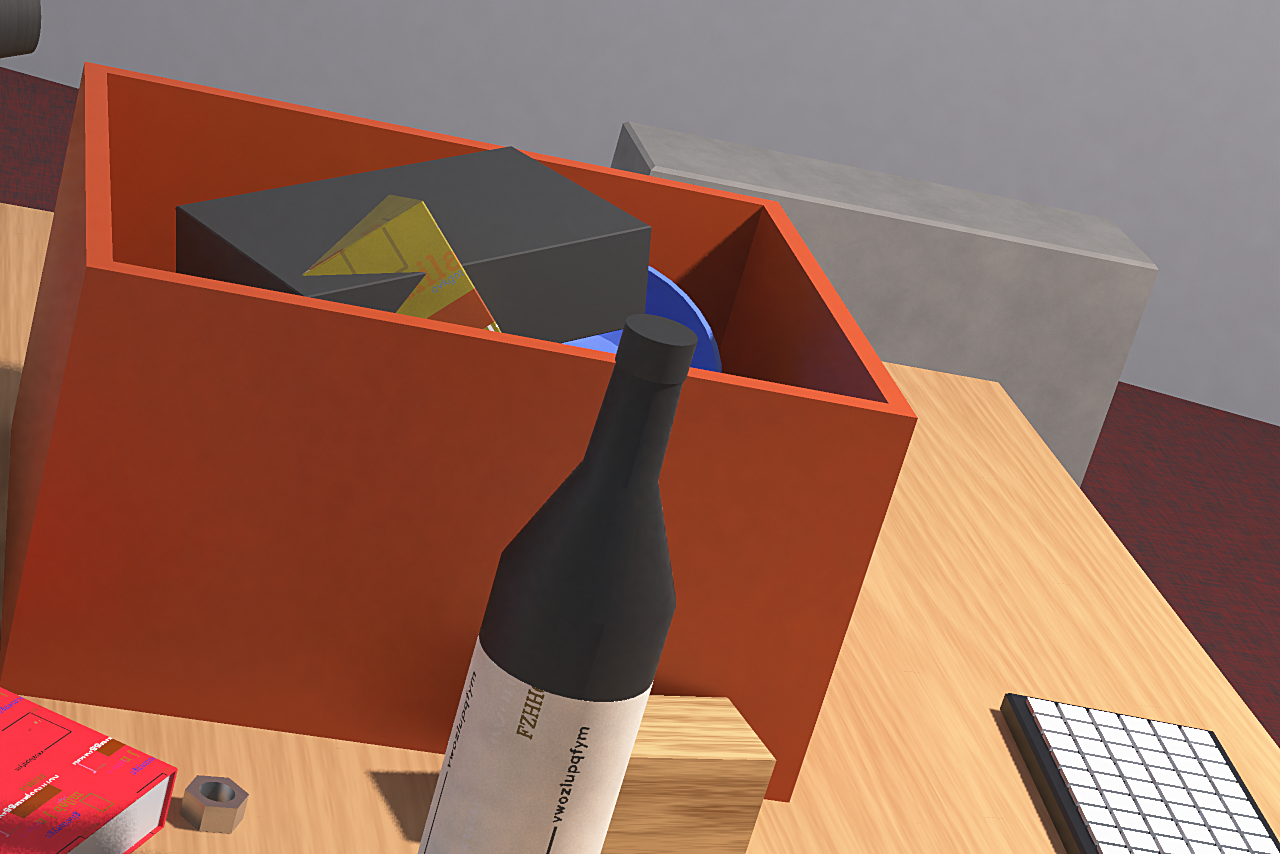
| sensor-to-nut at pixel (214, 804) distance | 125 cm |
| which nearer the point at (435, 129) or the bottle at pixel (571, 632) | the bottle at pixel (571, 632) |
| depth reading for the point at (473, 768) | 116 cm |
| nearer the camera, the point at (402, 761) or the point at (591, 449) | the point at (591, 449) |
